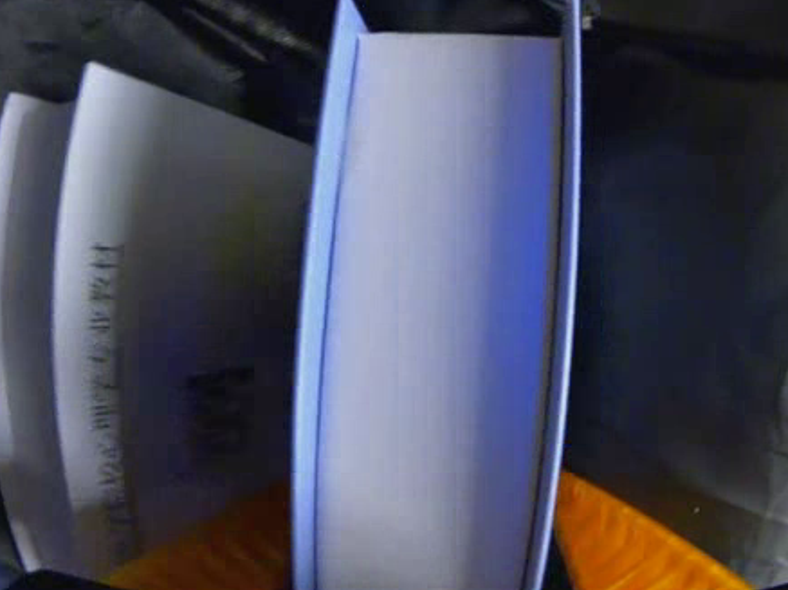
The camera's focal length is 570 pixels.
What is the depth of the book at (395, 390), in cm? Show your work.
True size ≈ 4.6 cm
Opposite edges: (296, 385), (566, 399)
Size in pixels = sqrt((566 - 296)^2 + (399 - 385)^2) = 270 px
Distance = focal length * true size / size in pixels = 570 * 4.6 / 270 = 9.7 cm
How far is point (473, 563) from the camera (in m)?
0.088
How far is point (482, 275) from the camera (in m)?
0.097
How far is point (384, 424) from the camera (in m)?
0.094
